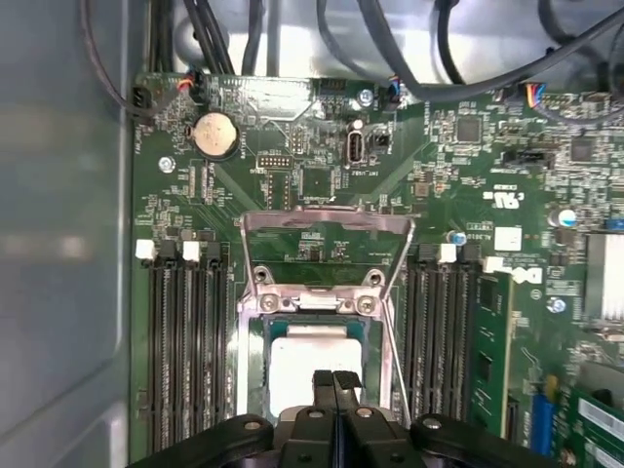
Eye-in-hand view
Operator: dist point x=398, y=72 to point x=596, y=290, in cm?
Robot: Around 14.5 cm.
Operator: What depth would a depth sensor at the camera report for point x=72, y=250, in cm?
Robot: 14.2 cm or so.
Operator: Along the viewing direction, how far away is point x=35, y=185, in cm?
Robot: About 12.0 cm from the camera.
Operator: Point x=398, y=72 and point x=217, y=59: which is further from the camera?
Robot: Point x=217, y=59, I'd say.
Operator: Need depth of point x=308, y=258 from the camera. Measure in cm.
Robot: Approximately 19.0 cm.
